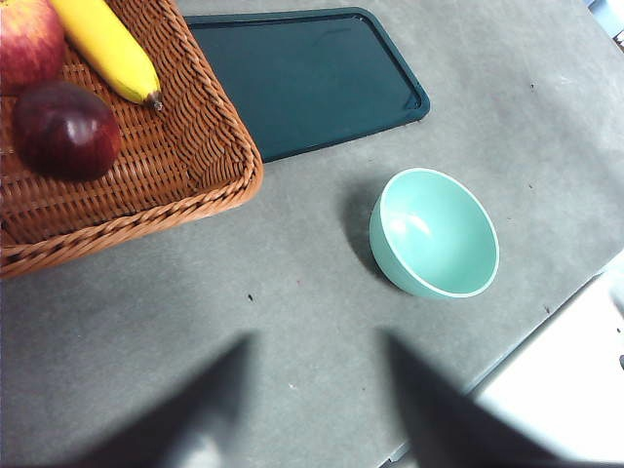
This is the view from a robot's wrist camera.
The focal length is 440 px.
Seen from the wrist camera, the banana is offset from the fingertips by 16.3 centimetres left.
From the end effector fingertips to the brown wicker basket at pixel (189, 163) it is 26.2 centimetres.
The gripper's remaining advance to be level with the banana is 24.6 centimetres.
In the wrist camera image, pointing straight at the banana requires the gripper to move up.
